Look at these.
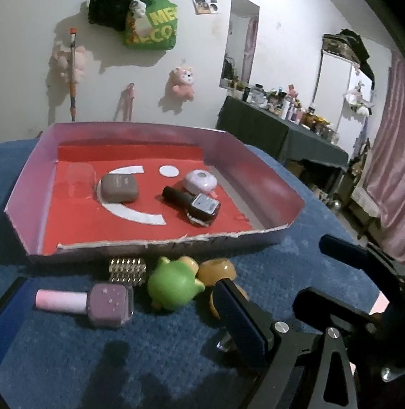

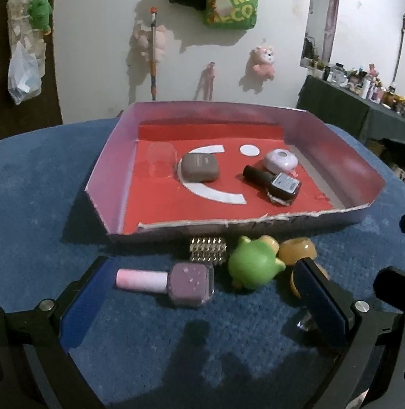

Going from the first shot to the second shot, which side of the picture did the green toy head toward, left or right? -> right
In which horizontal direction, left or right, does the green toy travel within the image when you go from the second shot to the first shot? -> left
